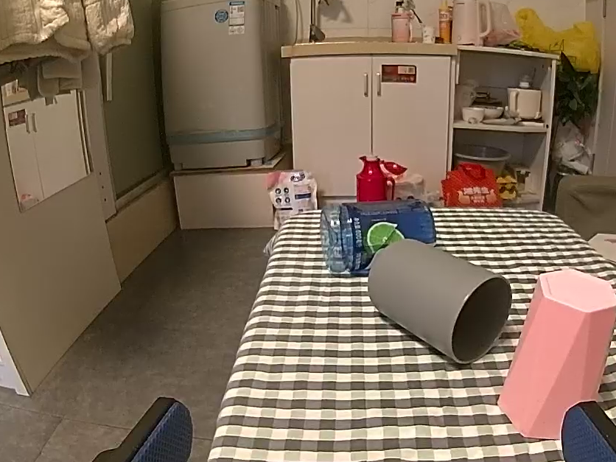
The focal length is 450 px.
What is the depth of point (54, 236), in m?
1.088
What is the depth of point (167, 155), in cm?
194.7
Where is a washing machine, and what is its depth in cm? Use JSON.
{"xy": [219, 79], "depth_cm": 172.3}
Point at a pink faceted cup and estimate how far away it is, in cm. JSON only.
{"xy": [558, 354], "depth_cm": 24.2}
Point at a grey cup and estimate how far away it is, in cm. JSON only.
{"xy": [441, 300], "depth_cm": 31.8}
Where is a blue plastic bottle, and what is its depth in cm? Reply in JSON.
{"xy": [373, 230], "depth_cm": 44.8}
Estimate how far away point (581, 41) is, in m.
1.829
